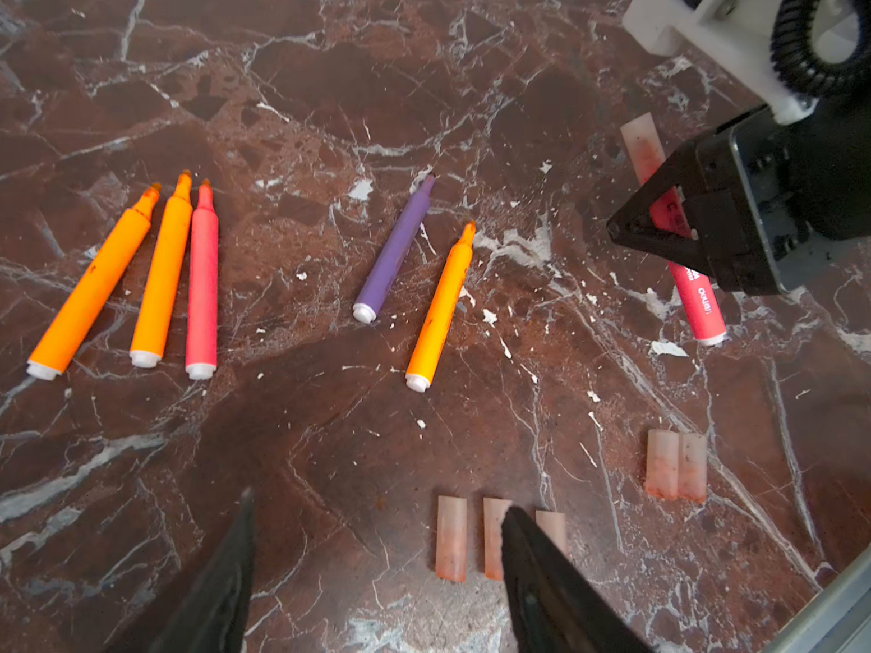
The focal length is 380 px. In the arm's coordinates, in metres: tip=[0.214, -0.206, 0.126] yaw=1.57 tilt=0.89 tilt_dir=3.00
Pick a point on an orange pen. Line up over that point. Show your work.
Orange pen: at (64, 336)
Going straight down, the gripper lands at: (339, 512)
Error right in the image ≈ -0.147 m
Error up in the image ≈ 0.081 m
Image right, in the arm's axes = (cos(yaw), sin(yaw)) = (cos(1.57), sin(1.57)) = (0.001, 1.000)
Image up, in the arm's axes = (-sin(yaw), cos(yaw)) = (-1.000, 0.001)
Move = error right × image right + error up × image up = -0.147 × (0.001, 1.000) + 0.081 × (-1.000, 0.001) = (-0.081, -0.147) m
New position = tip + move = (0.214, -0.206) + (-0.081, -0.147) = (0.133, -0.353) m
Distance to move = √((-0.081)² + (-0.147)²) = 0.168 m
Lined up before the move (within 0.02 m)? 0.168 ≥ 0.02, so no
